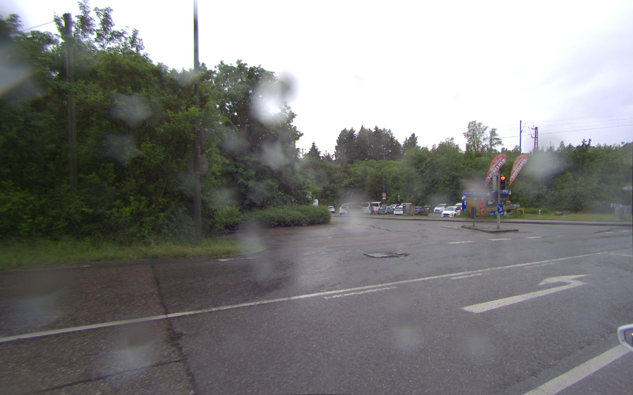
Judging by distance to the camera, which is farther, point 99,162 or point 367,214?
point 367,214

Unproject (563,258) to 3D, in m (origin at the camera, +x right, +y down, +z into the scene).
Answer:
(6.69, 1.54, 8.88)

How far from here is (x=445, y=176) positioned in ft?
188

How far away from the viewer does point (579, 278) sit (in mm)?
6529

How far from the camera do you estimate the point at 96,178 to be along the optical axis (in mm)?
8533

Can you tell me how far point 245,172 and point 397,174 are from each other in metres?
48.4

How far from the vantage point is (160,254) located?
8.00 meters

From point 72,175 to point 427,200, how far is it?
193 ft

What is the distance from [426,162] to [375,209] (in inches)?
699

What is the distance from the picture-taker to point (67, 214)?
8445 millimetres

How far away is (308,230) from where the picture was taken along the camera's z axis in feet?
57.2

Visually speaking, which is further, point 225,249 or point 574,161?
point 574,161

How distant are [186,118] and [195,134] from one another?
47cm

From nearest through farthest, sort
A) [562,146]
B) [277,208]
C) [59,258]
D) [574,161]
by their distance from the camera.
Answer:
[59,258] < [277,208] < [574,161] < [562,146]

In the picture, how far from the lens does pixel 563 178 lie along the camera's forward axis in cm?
4882

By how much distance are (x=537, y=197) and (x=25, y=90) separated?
5894 cm

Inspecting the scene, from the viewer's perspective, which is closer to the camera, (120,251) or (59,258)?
(59,258)

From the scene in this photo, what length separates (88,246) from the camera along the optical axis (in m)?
7.91

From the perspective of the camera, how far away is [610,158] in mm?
46860

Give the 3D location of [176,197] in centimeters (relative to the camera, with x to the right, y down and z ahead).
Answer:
(-441, -6, 1004)

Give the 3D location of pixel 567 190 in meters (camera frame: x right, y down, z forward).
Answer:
(36.15, -1.33, 47.13)

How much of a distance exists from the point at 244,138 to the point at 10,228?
58.8 ft

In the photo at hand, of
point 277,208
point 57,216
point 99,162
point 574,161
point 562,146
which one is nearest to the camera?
point 57,216
